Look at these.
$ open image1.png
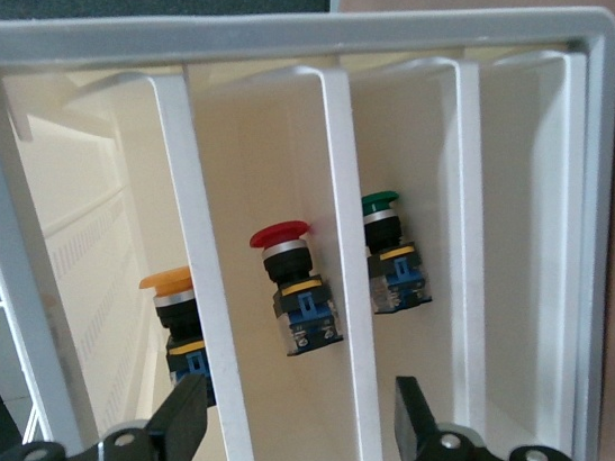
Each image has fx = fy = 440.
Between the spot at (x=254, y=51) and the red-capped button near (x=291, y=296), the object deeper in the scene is the red-capped button near (x=291, y=296).
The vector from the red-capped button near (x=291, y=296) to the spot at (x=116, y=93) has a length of 13.6 cm.
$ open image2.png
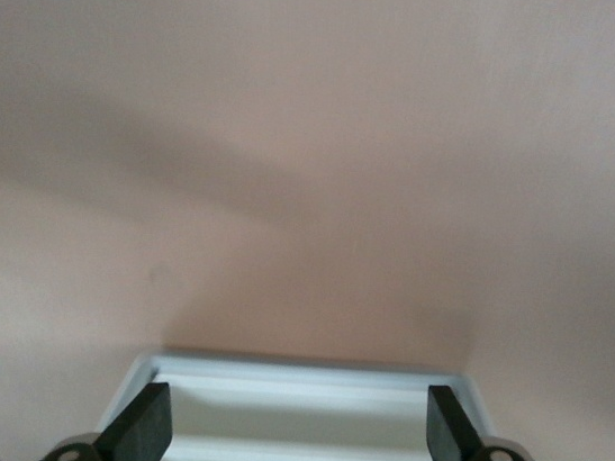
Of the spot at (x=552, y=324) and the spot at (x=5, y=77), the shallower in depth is the spot at (x=5, y=77).
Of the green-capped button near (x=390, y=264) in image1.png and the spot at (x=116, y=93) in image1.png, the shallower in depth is the spot at (x=116, y=93) in image1.png.
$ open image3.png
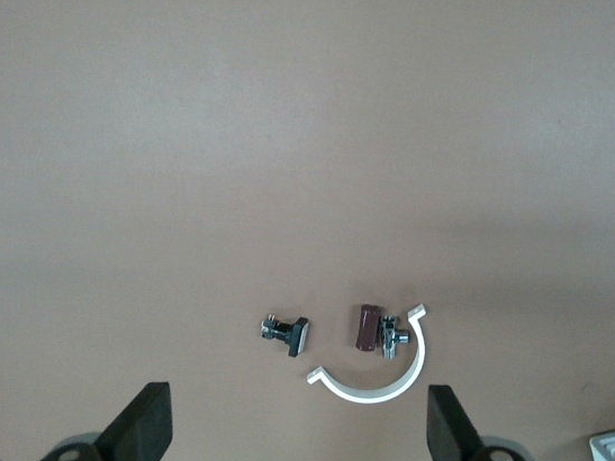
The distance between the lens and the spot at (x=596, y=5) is 53.2 cm.
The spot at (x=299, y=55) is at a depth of 57.7 cm.
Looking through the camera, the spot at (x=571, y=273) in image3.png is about 58.4 cm away.
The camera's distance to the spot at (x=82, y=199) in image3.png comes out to 63.6 cm.
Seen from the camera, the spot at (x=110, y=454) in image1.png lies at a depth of 10.9 cm.
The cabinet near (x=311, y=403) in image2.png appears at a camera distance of 36.8 cm.
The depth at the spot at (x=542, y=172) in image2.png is 29.3 cm.
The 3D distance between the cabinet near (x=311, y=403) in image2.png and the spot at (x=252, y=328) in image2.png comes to 8.2 cm.
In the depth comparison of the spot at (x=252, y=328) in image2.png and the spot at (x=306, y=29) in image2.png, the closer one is the spot at (x=306, y=29) in image2.png.
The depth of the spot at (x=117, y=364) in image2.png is 39.5 cm.
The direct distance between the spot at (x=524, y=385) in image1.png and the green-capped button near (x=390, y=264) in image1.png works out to 13.0 cm.
